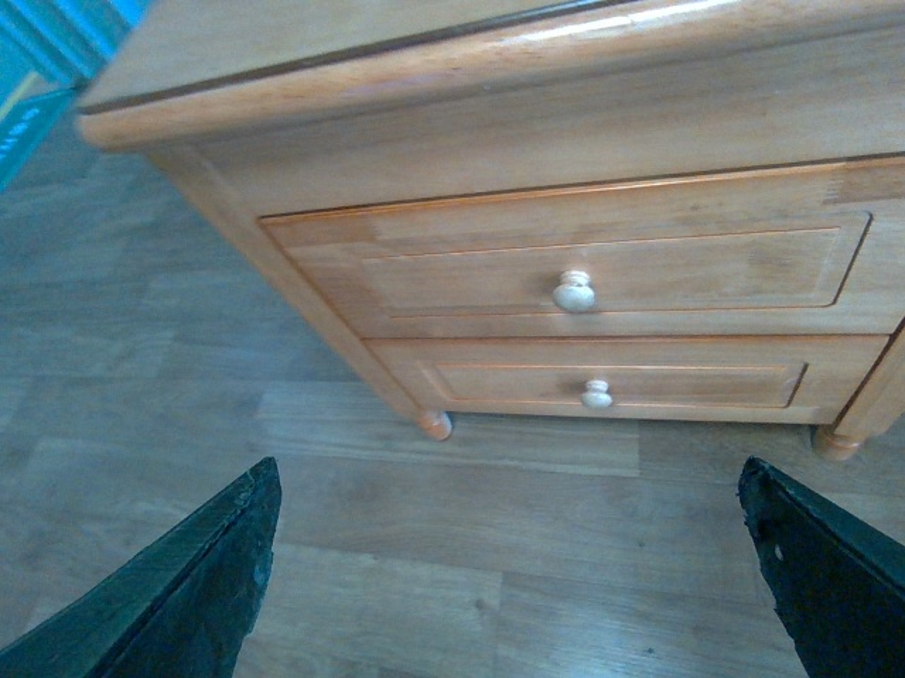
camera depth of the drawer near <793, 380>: 409 mm
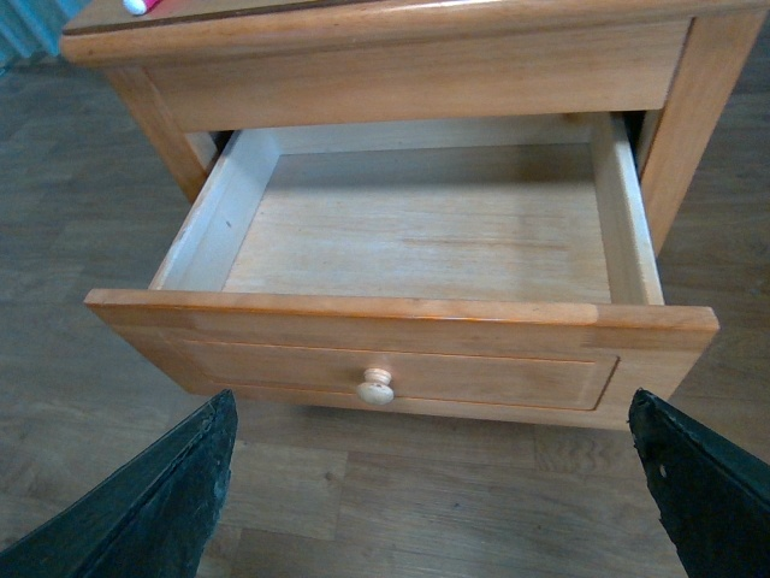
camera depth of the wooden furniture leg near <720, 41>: 281 mm
